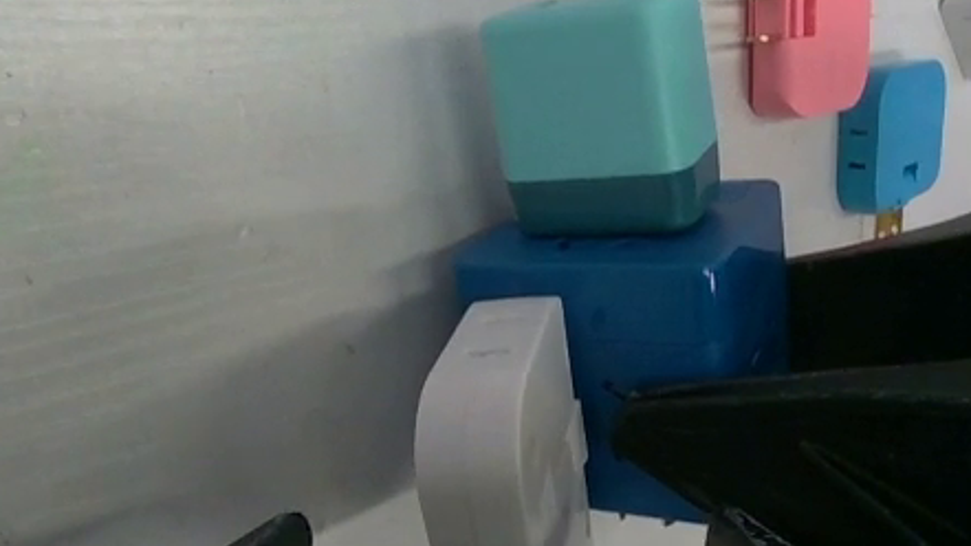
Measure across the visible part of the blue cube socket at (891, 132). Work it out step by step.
True span ~ 5.5 cm
Edge pixels: (887, 209), (895, 64)
Apparent span = sqrt((895 - 887)**2 + (209 - 64)**2) = 145 px
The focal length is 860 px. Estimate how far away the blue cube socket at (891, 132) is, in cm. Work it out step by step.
Depth = focal length * true span / apparent span = 860 * 5.5 / 145 = 32.6 cm
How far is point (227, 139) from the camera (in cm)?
15.8
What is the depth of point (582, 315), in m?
0.169
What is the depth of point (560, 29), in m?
0.157
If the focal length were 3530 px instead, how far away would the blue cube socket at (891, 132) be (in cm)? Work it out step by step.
Depth = focal length * true span / apparent span = 3530 * 5.5 / 145 = 133.9 cm
